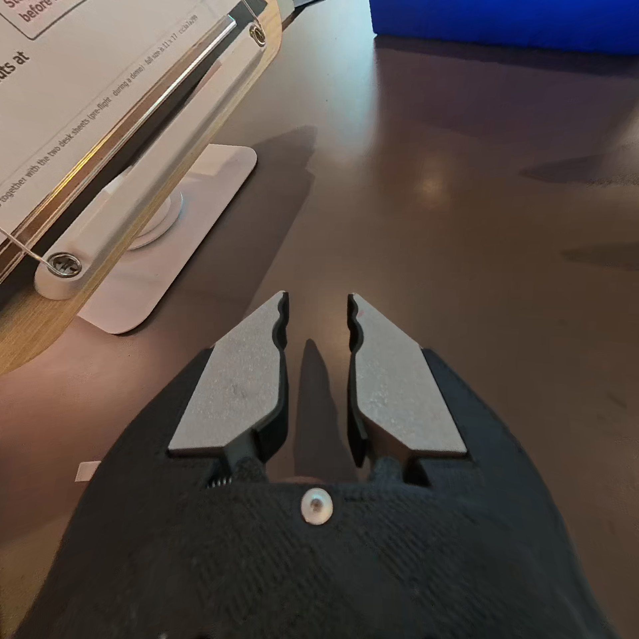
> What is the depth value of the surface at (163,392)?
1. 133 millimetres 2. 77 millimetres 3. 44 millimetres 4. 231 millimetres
2.
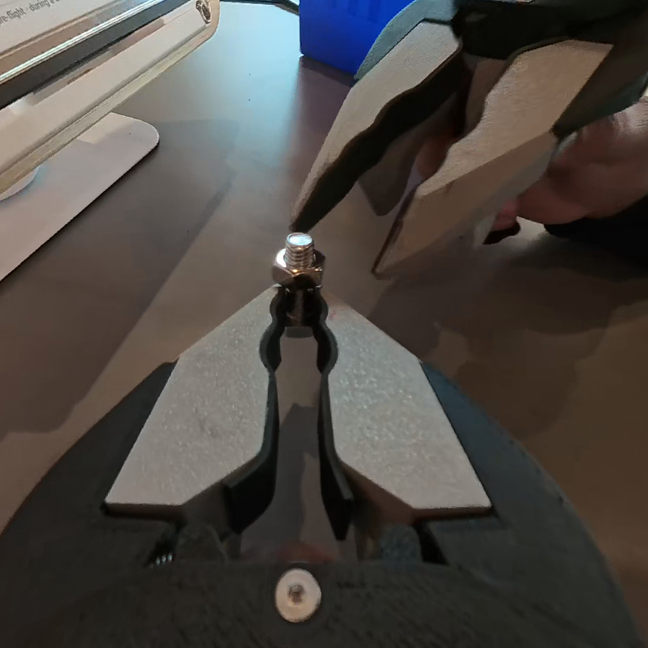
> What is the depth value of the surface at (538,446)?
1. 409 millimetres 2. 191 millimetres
2.
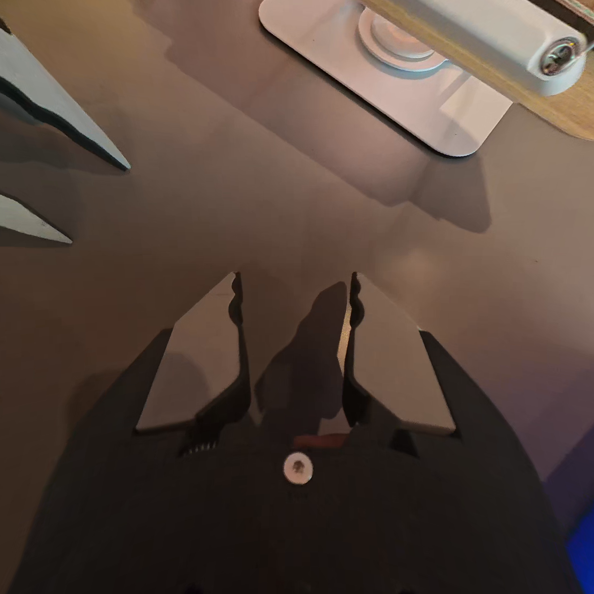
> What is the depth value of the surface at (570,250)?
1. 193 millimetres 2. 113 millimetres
1.
